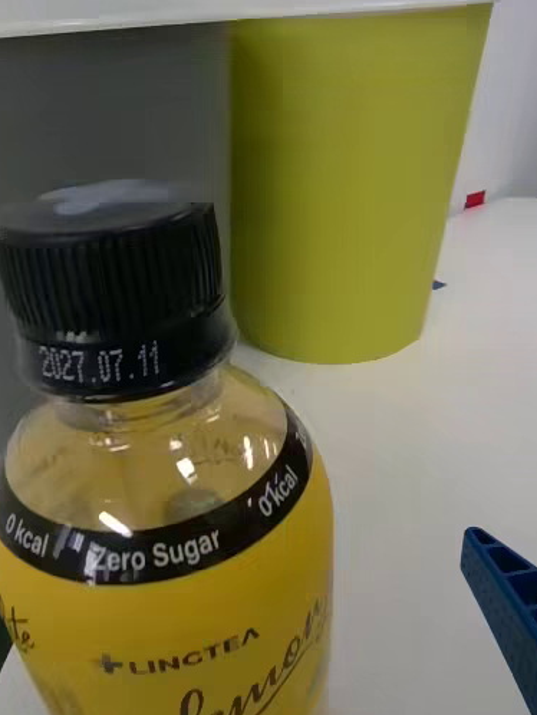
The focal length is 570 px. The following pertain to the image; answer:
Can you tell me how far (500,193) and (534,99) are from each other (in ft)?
0.375

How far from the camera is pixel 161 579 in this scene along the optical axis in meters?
0.075

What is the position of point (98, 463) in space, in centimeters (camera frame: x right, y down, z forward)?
(-2.4, 1.5, 7.8)

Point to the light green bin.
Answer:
(353, 171)

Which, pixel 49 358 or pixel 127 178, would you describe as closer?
pixel 49 358

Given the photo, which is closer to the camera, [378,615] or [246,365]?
[378,615]

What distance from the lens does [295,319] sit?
0.422m

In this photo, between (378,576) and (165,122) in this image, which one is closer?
(165,122)

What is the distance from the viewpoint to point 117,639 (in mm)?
75

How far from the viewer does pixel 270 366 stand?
44.0 centimetres

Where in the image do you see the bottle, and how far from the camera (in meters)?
(160, 603), 0.075 meters

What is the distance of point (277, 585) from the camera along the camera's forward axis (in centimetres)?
8.2

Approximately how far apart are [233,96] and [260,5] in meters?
0.176

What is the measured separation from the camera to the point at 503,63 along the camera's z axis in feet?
2.167

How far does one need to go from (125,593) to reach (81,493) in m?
0.015

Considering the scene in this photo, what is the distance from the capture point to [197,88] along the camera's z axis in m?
0.244

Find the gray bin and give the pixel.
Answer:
[72, 184]

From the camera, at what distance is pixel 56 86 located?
0.671 ft

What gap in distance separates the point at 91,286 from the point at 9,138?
0.581 ft

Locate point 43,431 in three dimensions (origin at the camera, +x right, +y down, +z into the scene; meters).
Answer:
(-0.034, 0.011, 0.084)
